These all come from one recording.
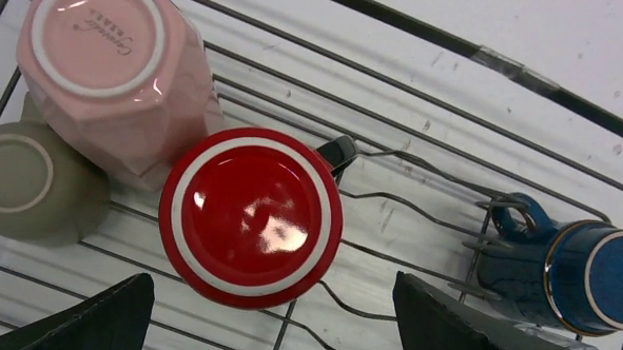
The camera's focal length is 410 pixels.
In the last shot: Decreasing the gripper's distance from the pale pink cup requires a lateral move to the left.
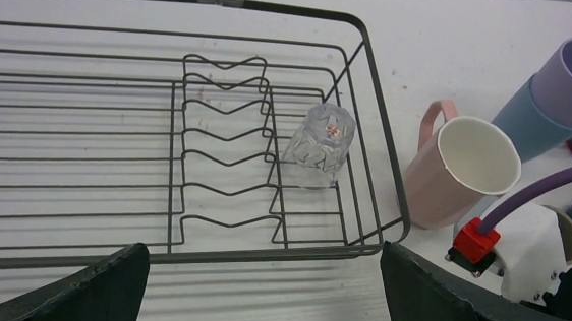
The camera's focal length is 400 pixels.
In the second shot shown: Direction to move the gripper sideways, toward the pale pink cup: right.
